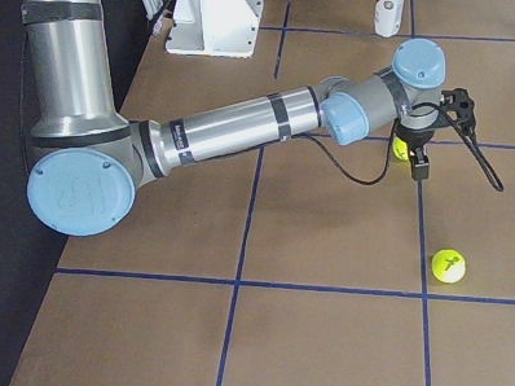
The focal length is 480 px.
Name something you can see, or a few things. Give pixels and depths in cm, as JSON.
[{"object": "white pedestal column with base", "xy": [211, 17], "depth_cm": 137.2}]
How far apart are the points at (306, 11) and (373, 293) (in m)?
0.92
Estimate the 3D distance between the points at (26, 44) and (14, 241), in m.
0.42
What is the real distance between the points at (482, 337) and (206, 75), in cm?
97.0
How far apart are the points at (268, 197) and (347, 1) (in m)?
0.75
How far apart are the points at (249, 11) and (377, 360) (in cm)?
102.5
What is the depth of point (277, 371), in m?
0.93
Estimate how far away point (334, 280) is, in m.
1.02
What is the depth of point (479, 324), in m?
0.97
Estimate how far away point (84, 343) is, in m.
0.95
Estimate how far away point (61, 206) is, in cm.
57.8
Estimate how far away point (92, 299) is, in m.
1.00
